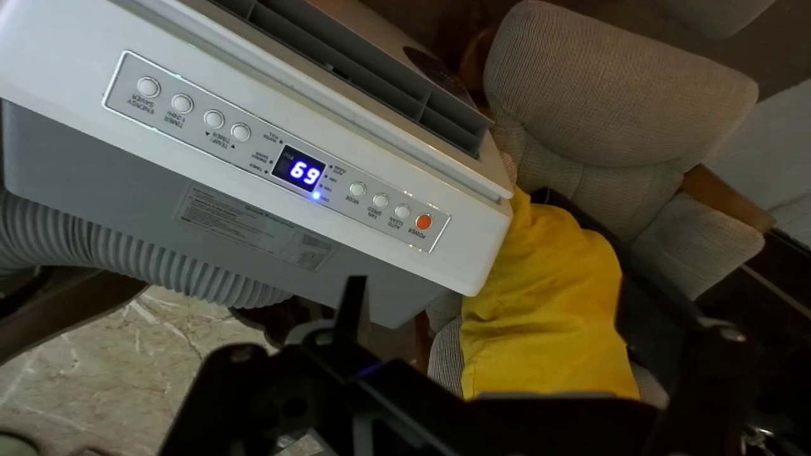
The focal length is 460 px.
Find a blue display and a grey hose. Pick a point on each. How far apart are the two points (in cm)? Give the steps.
Blue display: pixel (300, 170), depth ≈ 42.3 cm
Grey hose: pixel (49, 238), depth ≈ 64.4 cm
Offset across the image ≈ 40.5 cm
Depth offset = 64.4 − 42.3 = 22.1 cm
Straight-line distance = √(offset across the image² + depth offset²) = √(40.5² + 22.1²) = 46.1 cm
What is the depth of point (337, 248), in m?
0.497
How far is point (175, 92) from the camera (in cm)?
37.1
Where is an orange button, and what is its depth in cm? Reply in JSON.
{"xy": [423, 220], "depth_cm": 47.5}
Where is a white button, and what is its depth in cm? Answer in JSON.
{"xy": [147, 84], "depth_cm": 36.4}
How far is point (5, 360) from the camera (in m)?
0.795
